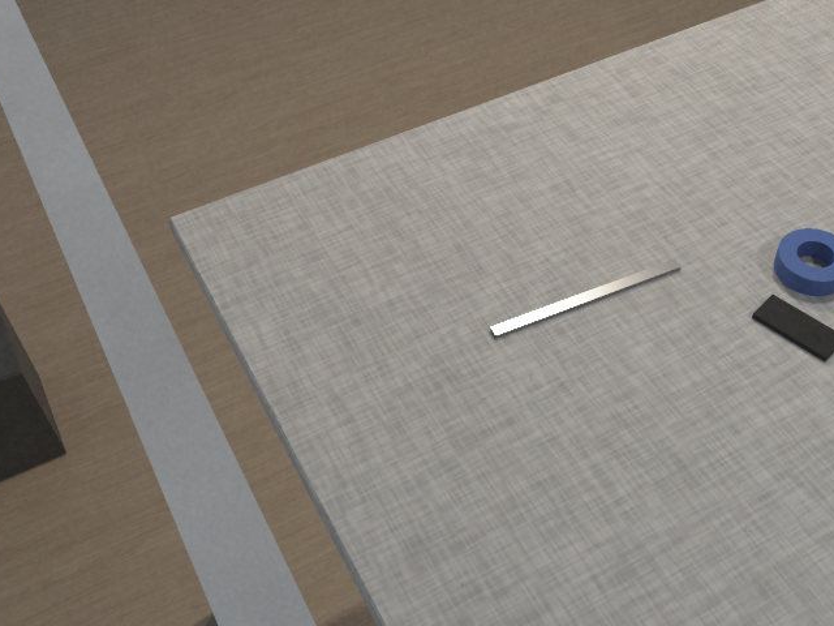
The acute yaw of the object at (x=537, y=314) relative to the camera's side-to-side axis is 23°.
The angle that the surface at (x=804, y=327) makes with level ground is 0°.
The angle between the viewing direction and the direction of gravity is 41°.
